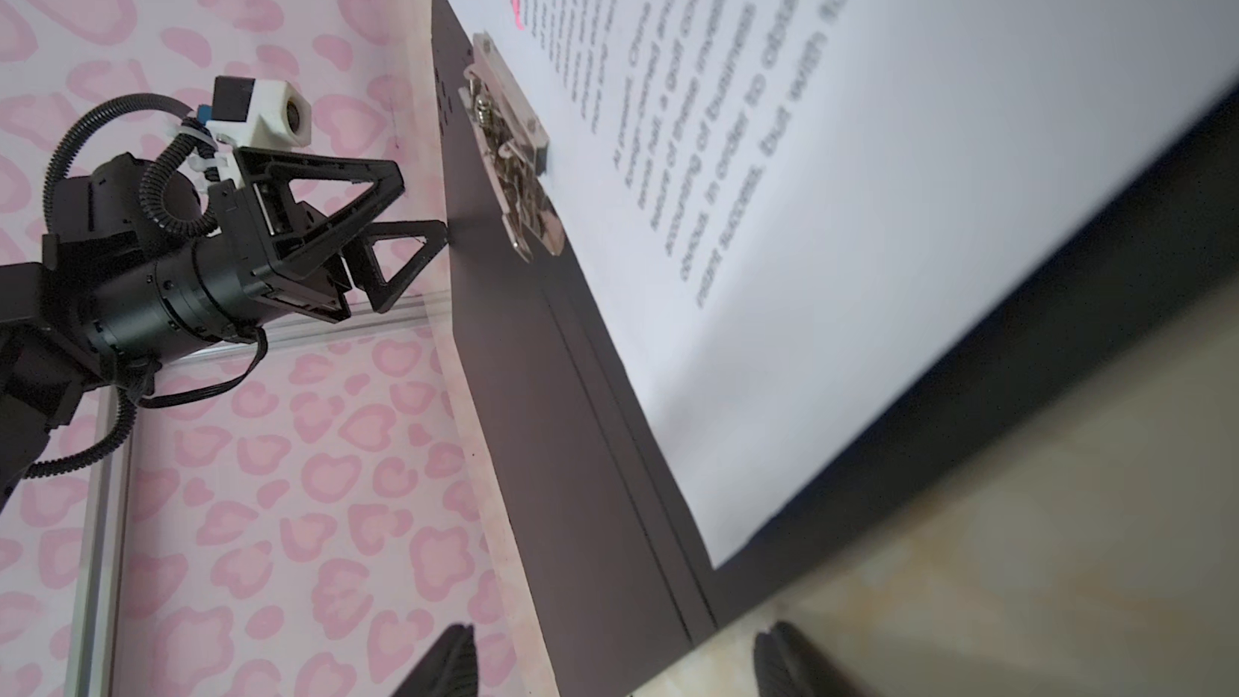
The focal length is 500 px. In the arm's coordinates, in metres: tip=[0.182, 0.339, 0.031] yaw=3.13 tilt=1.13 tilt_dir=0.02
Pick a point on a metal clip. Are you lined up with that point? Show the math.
Metal clip: pixel (510, 133)
Spot straight below the gripper: (733, 591)
Gap right in the picture ≈ -0.124 m
Gap up in the picture ≈ 0.074 m
Picture right, in the arm's axes = (cos(yaw), sin(yaw)) = (cos(3.13), sin(3.13)) = (-1.000, 0.012)
Picture up, in the arm's axes = (-sin(yaw), cos(yaw)) = (-0.012, -1.000)
Move = gap right · picture right + gap up · picture up = -0.124 · (-1.000, 0.012) + 0.074 · (-0.012, -1.000) = (0.123, -0.075) m
Target = tip + move = (0.182, 0.339) + (0.123, -0.075) = (0.305, 0.264) m
Length of the move = √(0.123² + (-0.075)²) = 0.144 m
Lined up (within 0.02 m)? 0.144 ≥ 0.02, so no
